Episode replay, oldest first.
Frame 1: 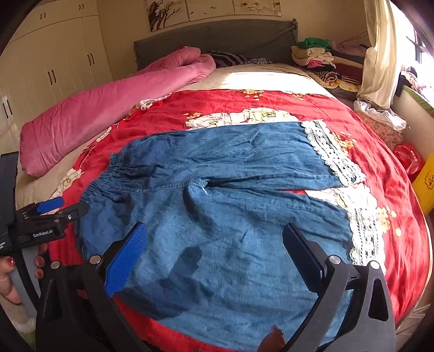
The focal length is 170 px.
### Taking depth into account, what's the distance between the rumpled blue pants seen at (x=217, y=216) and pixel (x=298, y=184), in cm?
12.5

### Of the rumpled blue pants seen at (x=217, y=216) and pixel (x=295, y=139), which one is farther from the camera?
pixel (x=295, y=139)

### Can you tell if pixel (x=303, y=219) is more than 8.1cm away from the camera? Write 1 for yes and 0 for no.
1

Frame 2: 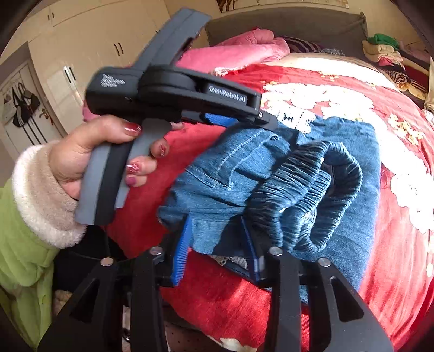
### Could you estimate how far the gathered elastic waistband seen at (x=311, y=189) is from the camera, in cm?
11.3

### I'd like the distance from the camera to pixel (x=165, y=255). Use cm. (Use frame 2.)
7.7

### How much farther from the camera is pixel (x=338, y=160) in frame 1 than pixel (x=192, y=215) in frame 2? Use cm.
12.7

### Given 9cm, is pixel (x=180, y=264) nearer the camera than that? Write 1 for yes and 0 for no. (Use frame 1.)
0

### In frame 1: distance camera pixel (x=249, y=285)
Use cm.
14.6

